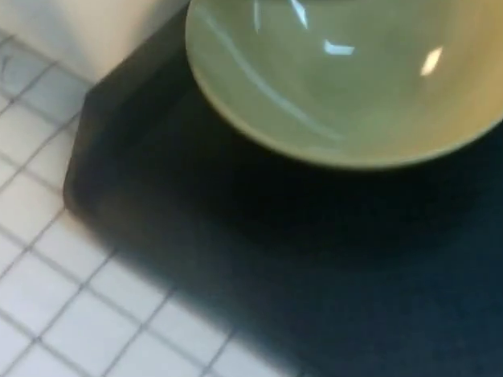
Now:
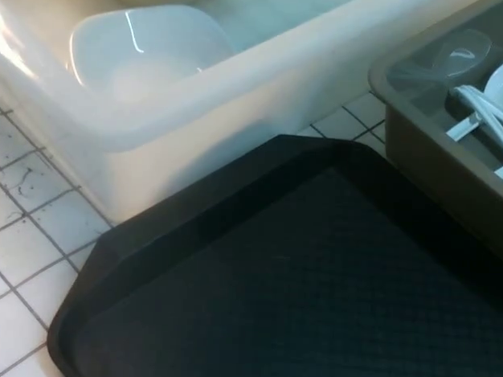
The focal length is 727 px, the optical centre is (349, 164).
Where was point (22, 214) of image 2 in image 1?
[10, 100]
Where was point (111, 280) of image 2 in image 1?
[108, 133]
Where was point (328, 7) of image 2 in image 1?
out of view
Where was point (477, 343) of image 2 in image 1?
hidden
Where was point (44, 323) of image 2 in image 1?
[58, 189]
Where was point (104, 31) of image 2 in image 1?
out of view
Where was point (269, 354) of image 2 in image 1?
[282, 163]
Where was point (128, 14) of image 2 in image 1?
out of view
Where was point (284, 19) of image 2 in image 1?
out of view
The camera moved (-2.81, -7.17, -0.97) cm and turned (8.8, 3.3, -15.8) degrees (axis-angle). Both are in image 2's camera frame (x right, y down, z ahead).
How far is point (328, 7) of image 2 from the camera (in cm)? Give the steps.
Same point in image 1: out of view, so can't triangulate
Estimated depth ~ 76.2 cm
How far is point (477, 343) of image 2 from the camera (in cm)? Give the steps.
Same point in image 1: hidden, so can't triangulate
Estimated depth ~ 54.2 cm
